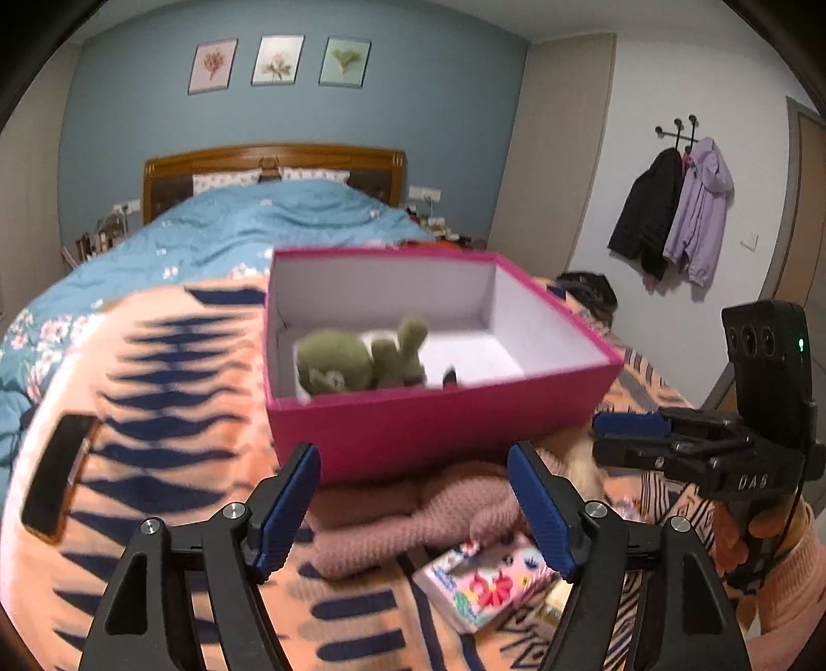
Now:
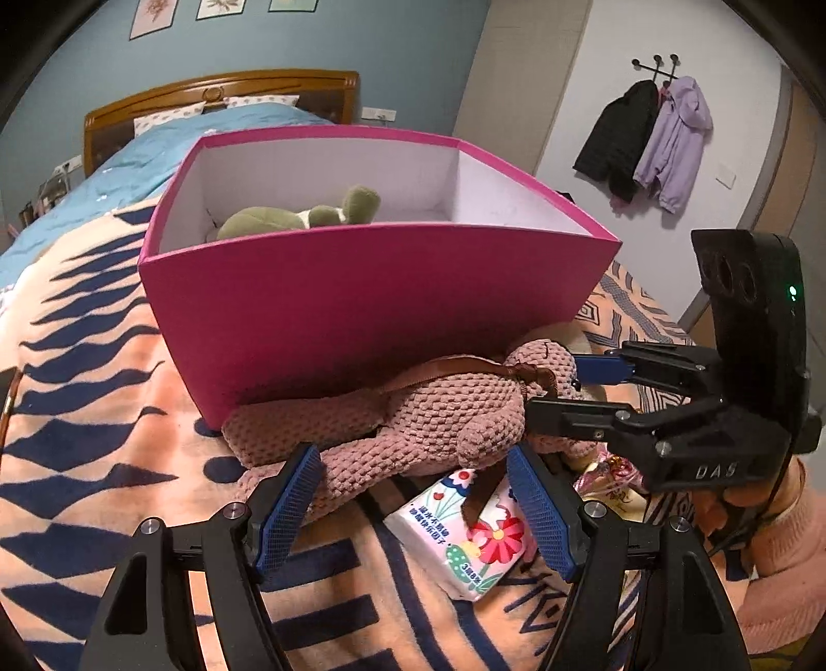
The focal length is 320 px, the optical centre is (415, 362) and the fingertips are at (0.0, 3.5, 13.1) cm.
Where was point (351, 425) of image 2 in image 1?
[394, 509]
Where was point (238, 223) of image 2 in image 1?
[316, 346]
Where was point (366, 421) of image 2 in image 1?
[405, 507]
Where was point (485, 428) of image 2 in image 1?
[489, 516]
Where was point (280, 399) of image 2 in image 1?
[344, 489]
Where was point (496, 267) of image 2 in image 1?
[516, 406]
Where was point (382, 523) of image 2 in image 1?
[411, 578]
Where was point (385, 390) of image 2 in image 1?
[421, 486]
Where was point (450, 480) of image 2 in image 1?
[460, 548]
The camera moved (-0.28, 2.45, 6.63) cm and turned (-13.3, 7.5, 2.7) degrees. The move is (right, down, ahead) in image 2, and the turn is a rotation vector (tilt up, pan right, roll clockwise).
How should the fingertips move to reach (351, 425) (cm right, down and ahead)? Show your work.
In image 1: (394, 509)
Lens distortion: too large to triangulate
Estimated depth ≈ 13.9 cm
Right of the camera = (x - centre x) × depth / focal length = (351 - 415) × 13.9 / 320 = -2.8 cm
Down from the camera = (y - centre y) × depth / focal length = (425 - 362) × 13.9 / 320 = 2.7 cm
From the fingertips = (right, down, depth) - fingertips = (-2.8, 2.7, 13.9) - (0.0, 3.5, 13.1) = (-2.8, -0.8, 0.8) cm
Between the fingers? maybe
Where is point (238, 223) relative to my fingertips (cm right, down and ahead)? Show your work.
In image 1: (316, 346)
Lens distortion: too large to triangulate
Estimated depth ≈ 16.8 cm
Right of the camera ≈ -11.4 cm
Down from the camera ≈ -9.0 cm
From the fingertips = (right, down, depth) - fingertips = (-11.4, -9.0, 16.8) - (0.0, 3.5, 13.1) = (-11.4, -12.5, 3.7) cm
Between the fingers? no
